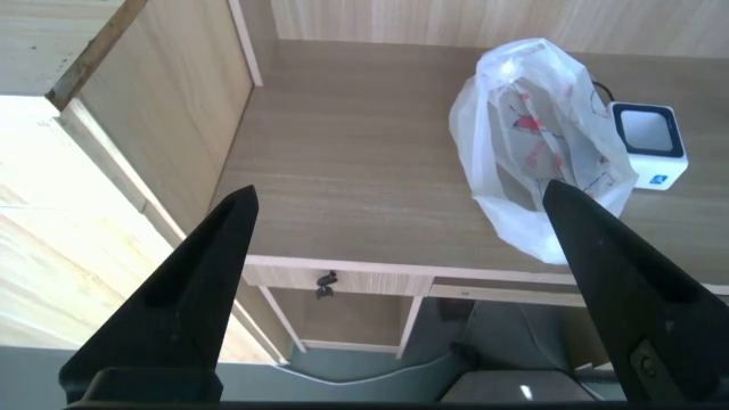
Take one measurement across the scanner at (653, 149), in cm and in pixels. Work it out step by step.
Physical span ~ 12.3 cm
Edge pixels: (640, 105), (666, 190)
Span in pixels = sqrt((666 - 640)**2 + (190 - 105)**2) = 89 px
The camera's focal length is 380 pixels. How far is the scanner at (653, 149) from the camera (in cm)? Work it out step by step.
Distance = focal length * physical span / span in pixels = 380 * 12.3 / 89 = 52.5 cm
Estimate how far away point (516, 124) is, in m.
0.59
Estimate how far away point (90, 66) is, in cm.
29.1
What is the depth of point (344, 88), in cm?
64.6
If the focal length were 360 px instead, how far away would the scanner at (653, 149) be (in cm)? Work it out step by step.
Distance = focal length * physical span / span in pixels = 360 * 12.3 / 89 = 49.8 cm
